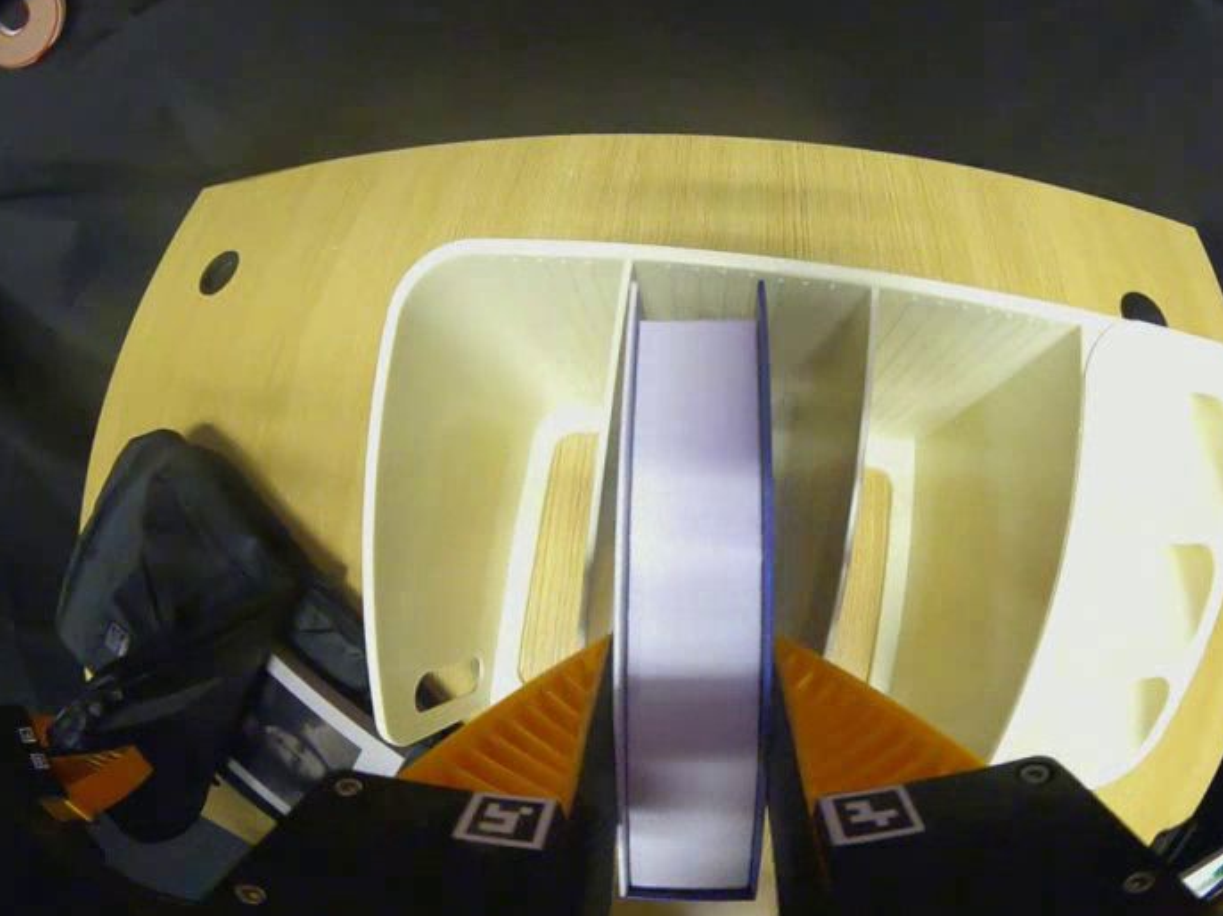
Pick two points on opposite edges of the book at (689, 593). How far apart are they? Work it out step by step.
Actual span ≈ 4.0 cm
Edges: (616, 595), (774, 592)
Span in the image = √((774 - 616)² + (595 - 592)²) = 158 px
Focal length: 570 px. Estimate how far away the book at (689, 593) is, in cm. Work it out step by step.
Distance from the camera = focal length · actual span / span in the image = 570 · 4.0 / 158 = 14.4 cm
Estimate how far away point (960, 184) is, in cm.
37.8
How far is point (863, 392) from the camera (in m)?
0.173
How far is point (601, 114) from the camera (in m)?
0.381
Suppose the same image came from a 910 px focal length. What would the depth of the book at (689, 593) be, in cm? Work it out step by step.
Distance from the camera = focal length · actual span / span in the image = 910 · 4.0 / 158 = 23.0 cm
